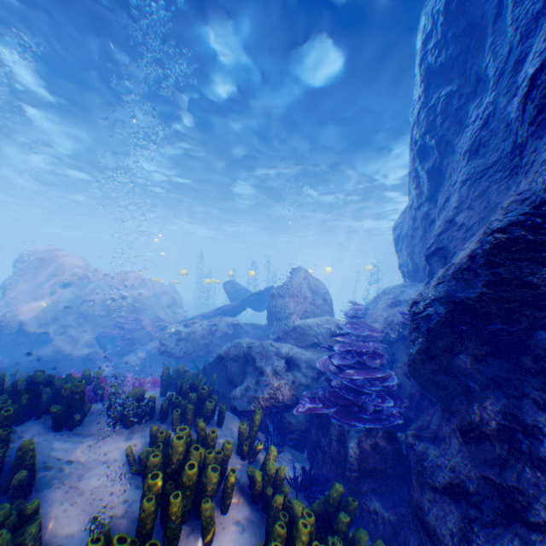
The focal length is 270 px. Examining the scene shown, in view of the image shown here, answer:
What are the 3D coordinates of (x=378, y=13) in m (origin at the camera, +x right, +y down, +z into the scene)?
(3.21, -7.90, 8.30)

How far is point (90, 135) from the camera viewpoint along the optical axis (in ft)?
56.4

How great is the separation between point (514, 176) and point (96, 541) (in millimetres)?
6841

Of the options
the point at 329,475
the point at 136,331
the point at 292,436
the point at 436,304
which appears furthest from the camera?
the point at 136,331

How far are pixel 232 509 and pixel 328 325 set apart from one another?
18.6ft

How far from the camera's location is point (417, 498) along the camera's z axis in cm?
356

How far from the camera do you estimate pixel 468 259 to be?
3137 millimetres

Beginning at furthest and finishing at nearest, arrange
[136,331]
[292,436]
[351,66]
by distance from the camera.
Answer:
1. [136,331]
2. [351,66]
3. [292,436]

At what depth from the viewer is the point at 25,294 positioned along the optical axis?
15352 mm

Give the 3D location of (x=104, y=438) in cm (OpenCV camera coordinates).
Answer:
(-260, 256, 421)

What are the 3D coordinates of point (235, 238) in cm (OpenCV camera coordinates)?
(-706, -642, 5075)

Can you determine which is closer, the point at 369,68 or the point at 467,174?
the point at 467,174

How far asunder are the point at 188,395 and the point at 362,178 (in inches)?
769

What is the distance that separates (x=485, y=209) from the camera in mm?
4816

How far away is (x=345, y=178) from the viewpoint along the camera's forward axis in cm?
2036

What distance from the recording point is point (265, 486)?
3.50 meters

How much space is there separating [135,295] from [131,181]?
14753mm

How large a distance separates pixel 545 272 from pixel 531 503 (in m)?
2.27

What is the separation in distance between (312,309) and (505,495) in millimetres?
8139

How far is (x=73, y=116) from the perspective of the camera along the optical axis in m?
15.3

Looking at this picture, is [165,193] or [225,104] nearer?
[225,104]

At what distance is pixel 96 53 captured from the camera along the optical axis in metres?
10.8

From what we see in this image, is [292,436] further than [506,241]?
Yes
